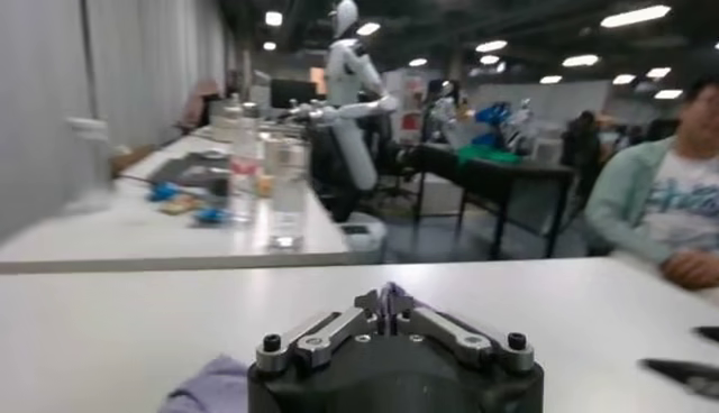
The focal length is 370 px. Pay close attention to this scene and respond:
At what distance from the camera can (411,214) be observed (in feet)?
12.50

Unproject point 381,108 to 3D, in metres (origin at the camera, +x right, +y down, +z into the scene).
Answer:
(0.117, -0.567, 2.019)

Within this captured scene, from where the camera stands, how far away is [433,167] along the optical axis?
3051mm

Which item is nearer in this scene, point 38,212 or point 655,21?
point 38,212

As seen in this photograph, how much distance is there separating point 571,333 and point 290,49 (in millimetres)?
7114

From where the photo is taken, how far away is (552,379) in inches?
16.37

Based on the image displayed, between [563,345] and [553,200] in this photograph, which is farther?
[553,200]

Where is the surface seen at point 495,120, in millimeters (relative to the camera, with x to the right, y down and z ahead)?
(2570, -1732, 6978)

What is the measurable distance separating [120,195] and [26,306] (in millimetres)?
533

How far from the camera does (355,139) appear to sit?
2267 millimetres

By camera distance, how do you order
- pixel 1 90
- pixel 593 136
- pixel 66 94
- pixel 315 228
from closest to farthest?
1. pixel 315 228
2. pixel 1 90
3. pixel 66 94
4. pixel 593 136

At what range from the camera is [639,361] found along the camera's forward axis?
46.3 cm

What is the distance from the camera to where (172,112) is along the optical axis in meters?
4.60

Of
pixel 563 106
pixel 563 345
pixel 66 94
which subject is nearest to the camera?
pixel 563 345

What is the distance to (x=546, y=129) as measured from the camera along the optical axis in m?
7.54

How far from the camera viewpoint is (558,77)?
715.2 centimetres

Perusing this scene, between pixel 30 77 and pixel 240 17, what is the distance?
5462 millimetres

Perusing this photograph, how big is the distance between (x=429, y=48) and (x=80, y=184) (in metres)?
7.43

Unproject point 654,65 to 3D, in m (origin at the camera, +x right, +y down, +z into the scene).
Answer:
(5.193, -2.586, 6.469)

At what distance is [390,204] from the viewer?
4.05 m

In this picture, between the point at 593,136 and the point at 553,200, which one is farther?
the point at 593,136

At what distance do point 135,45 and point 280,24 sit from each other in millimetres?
3826

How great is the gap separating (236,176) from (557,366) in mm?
668
